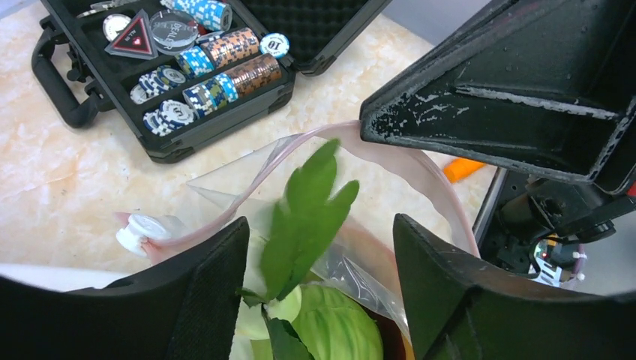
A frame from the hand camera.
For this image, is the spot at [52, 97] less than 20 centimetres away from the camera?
no
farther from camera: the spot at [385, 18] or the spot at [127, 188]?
spot at [385, 18]
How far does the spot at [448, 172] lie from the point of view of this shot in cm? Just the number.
46.5
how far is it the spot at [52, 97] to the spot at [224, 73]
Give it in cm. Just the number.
21.6
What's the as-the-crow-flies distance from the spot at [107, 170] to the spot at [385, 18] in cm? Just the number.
51.8
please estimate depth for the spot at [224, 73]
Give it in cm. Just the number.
39.7
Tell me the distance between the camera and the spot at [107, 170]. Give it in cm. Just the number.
38.7
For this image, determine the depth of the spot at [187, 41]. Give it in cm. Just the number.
41.1
